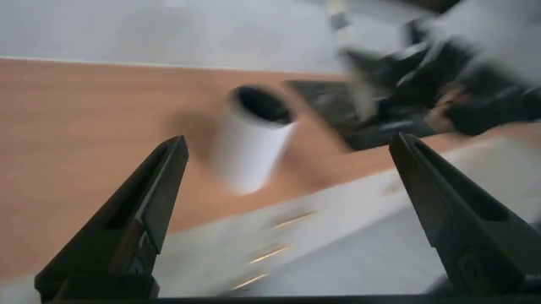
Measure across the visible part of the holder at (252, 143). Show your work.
Physical size: about 23.6 cm
Endpoints: (238, 190), (268, 91)
Apparent size = sqrt((268 - 238)^2 + (190 - 91)^2) = 103 px
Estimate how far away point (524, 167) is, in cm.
163.0
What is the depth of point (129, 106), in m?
0.723
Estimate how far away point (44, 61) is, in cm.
73.8
